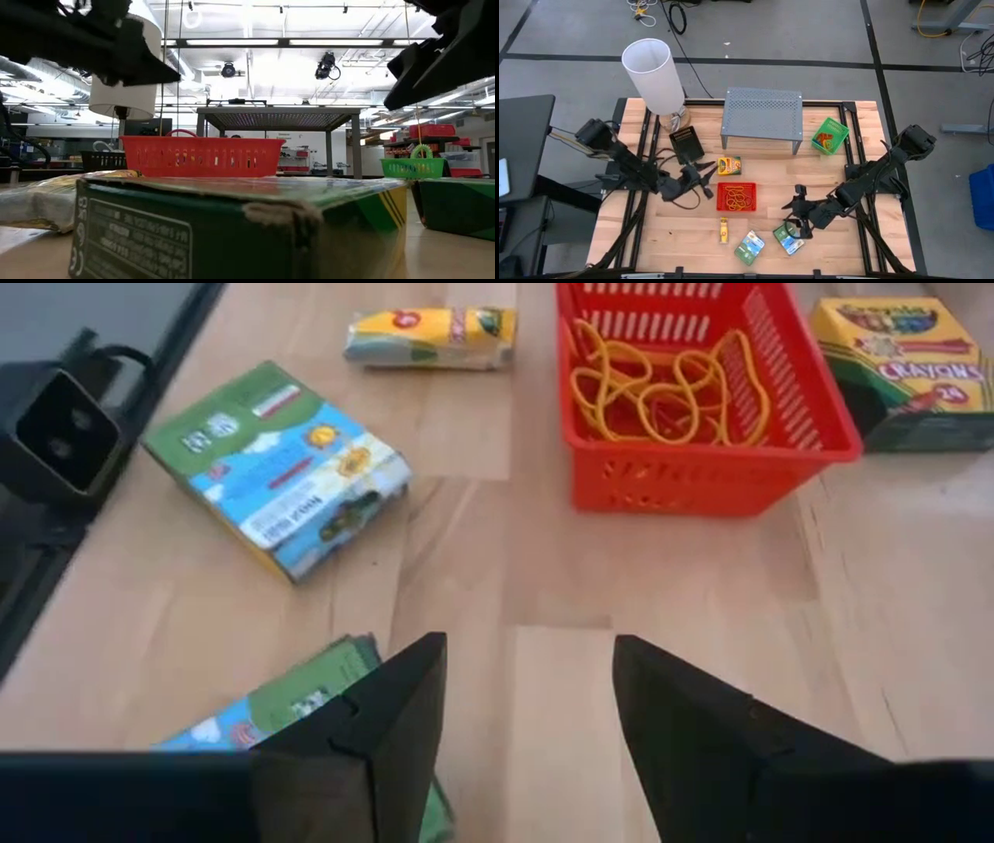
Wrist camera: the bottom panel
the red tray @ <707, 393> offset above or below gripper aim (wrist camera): Up by 4.8 centimetres.
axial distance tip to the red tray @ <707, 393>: 19.9 centimetres.
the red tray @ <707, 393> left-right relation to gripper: Right.
